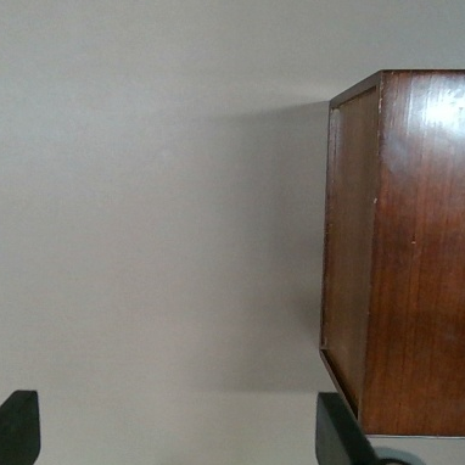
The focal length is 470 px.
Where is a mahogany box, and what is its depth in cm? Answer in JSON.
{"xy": [455, 334], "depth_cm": 43.8}
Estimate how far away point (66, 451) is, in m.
0.71
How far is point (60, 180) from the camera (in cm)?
64.4
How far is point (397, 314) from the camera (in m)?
0.44
